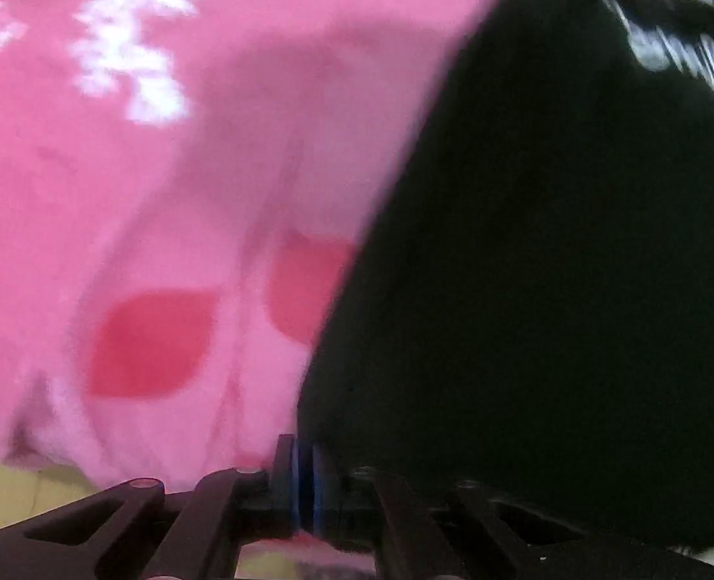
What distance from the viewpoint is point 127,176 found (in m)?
0.188

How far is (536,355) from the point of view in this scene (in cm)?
18.6

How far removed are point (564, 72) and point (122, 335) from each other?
26.6 cm

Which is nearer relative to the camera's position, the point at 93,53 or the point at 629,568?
the point at 629,568

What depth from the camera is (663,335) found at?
0.198 m

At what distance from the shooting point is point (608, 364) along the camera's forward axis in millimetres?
190

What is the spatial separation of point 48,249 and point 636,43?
0.380 m

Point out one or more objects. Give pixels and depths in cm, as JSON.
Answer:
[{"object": "pink blanket", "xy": [189, 185], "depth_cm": 19.0}, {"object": "black garment", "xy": [559, 299], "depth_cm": 19.4}]

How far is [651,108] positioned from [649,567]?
0.915 feet

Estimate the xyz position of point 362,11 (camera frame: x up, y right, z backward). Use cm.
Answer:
(15.8, 0.7, -24.1)

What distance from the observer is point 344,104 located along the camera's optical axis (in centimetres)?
21.3

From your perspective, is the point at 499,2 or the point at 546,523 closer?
the point at 546,523

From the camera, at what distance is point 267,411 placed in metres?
0.165

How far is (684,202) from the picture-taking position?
0.736ft

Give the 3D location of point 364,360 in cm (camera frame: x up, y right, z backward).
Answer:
(-2.6, 0.3, -17.7)

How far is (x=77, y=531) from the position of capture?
0.071 m

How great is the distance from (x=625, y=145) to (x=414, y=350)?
174mm

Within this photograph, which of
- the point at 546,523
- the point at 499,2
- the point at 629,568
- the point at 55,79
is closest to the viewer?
the point at 629,568
